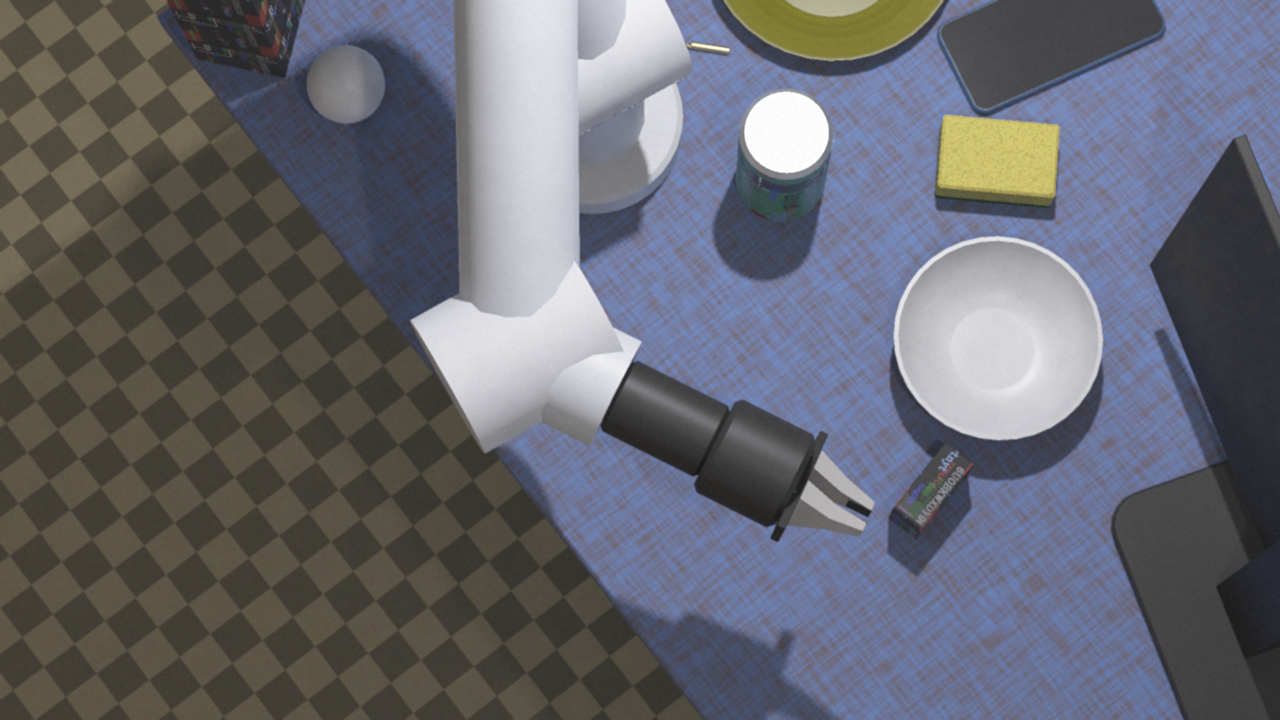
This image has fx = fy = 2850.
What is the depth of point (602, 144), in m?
2.026
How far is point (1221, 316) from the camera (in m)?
1.871
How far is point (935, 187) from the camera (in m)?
2.098
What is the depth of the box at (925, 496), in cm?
200.1
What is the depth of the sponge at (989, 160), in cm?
208.4
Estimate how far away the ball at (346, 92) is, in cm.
207.3
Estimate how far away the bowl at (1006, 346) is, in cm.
204.8
